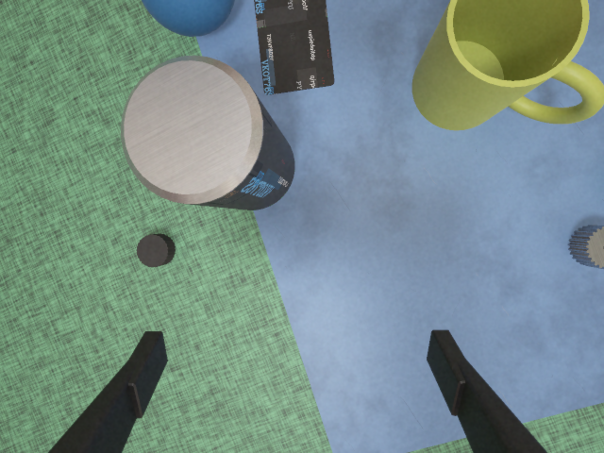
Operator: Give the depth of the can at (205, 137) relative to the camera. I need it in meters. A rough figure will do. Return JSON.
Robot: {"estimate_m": 0.16}
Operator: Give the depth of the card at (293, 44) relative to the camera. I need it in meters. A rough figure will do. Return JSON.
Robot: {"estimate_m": 0.27}
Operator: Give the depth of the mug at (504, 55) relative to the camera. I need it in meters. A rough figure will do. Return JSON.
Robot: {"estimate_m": 0.25}
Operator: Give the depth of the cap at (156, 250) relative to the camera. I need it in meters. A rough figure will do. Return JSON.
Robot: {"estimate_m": 0.28}
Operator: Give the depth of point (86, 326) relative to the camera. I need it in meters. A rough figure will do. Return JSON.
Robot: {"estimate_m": 0.30}
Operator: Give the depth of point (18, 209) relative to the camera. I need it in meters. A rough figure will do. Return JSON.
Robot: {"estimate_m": 0.30}
